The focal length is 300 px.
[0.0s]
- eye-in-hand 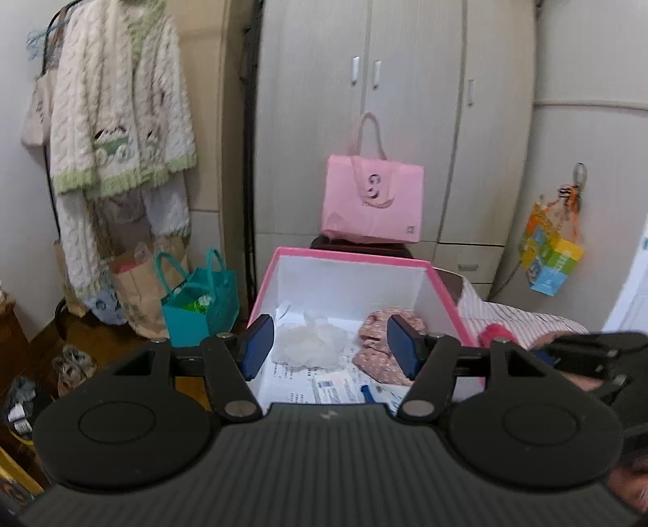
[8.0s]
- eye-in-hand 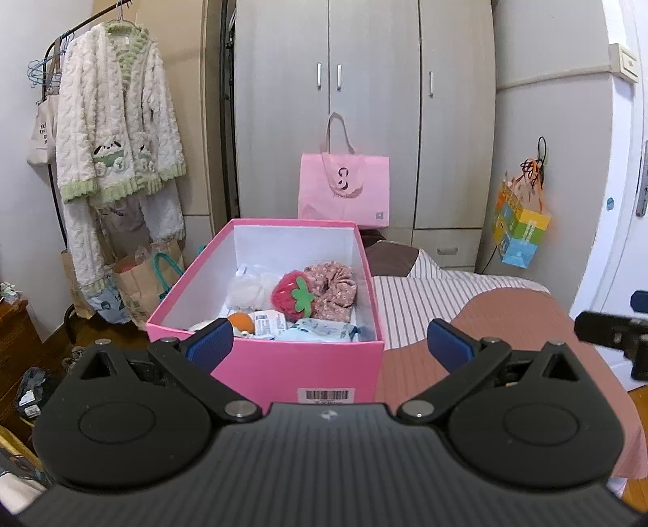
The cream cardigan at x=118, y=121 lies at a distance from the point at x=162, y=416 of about 1044 millimeters.
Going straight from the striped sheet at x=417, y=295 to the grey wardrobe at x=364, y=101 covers 801 millimeters.
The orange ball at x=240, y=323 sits 356 millimeters from the camera.
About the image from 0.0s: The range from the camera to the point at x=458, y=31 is 778 millimeters.
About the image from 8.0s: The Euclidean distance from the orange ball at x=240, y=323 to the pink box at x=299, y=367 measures 157 millimeters.
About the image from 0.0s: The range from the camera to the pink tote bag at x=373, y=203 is 920 millimeters.
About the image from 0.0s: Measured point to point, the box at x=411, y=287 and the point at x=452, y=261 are 866 millimeters apart.
